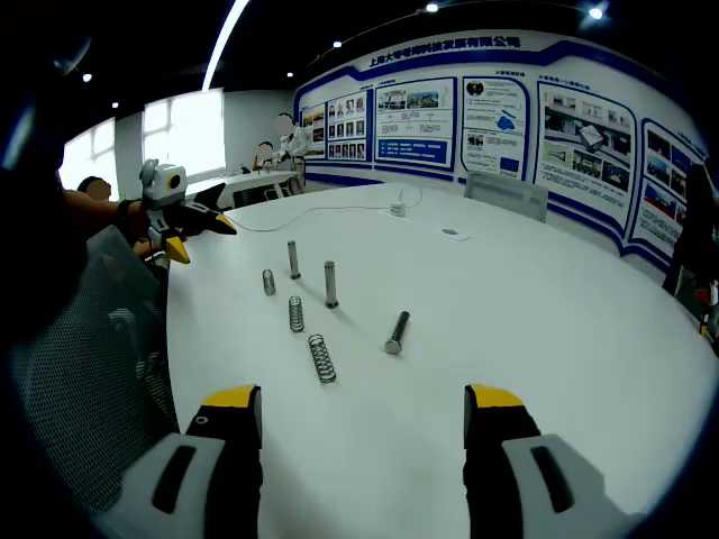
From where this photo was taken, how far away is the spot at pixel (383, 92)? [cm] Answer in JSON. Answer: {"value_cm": 224.9}
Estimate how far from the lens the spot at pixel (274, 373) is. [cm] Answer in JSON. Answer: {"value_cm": 19.9}
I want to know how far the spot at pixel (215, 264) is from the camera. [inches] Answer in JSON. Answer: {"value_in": 15.3}
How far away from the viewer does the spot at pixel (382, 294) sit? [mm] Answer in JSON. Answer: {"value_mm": 316}
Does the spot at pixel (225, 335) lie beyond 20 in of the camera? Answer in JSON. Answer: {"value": false}
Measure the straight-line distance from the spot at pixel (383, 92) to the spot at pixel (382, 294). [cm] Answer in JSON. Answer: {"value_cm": 299.3}
